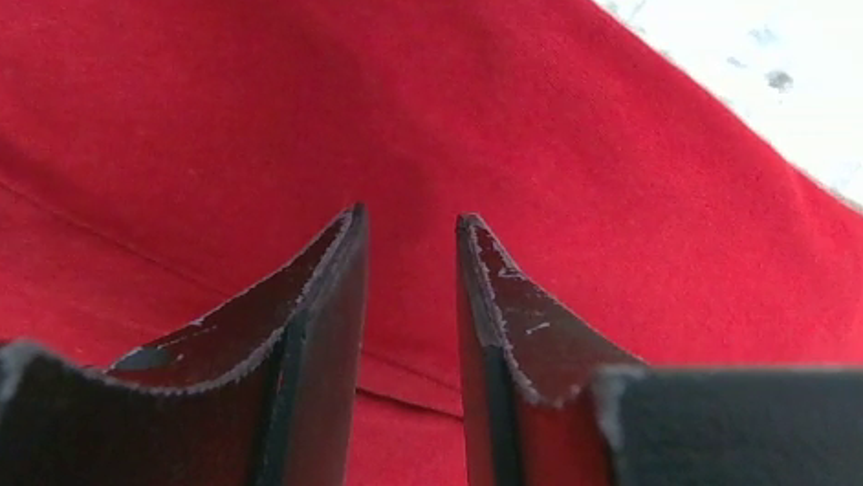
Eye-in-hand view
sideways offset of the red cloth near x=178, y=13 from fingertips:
left 4.7 cm
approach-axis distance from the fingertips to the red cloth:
3.0 cm
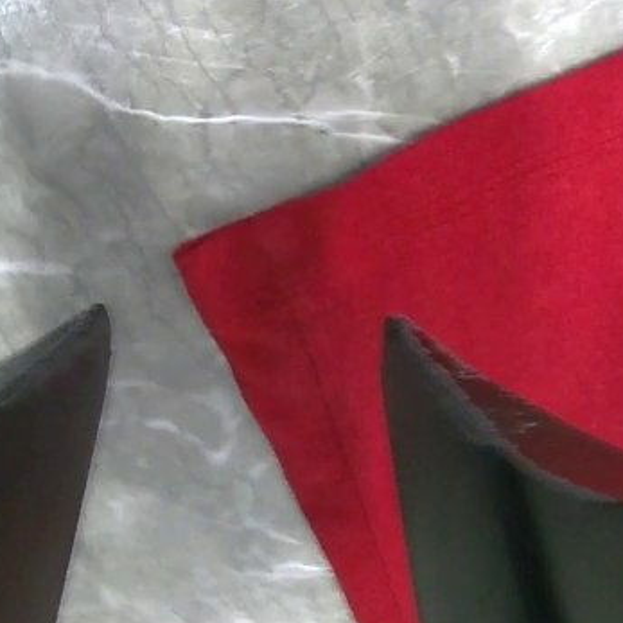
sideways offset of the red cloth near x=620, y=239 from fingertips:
right 9.7 cm
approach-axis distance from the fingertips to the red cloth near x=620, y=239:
3.8 cm
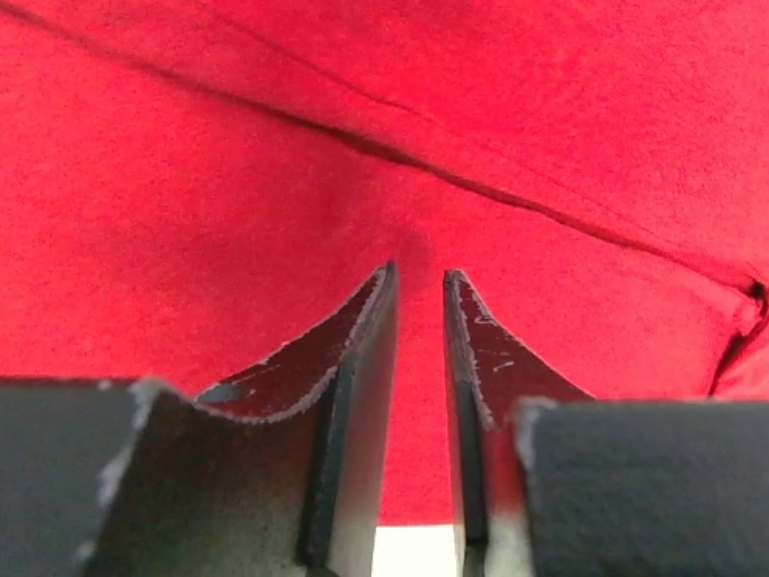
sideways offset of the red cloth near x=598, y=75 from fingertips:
right 5.0 cm
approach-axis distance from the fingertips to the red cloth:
6.3 cm
